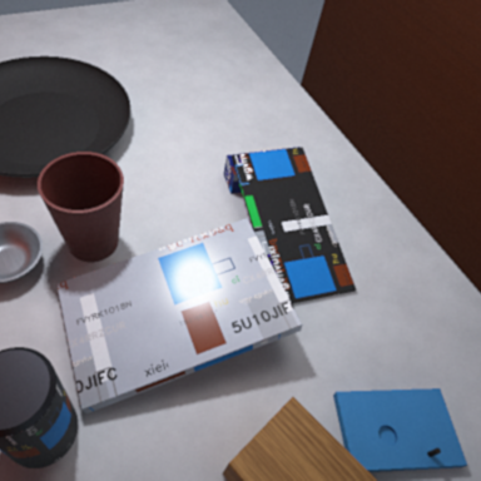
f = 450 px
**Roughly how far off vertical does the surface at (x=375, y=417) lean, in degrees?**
90

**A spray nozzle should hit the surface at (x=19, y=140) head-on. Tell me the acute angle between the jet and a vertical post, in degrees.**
0

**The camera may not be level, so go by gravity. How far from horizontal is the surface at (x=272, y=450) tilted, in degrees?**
0

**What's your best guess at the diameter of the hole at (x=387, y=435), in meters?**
0.019

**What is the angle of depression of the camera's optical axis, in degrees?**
52

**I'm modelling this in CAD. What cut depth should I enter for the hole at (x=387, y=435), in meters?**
0.006

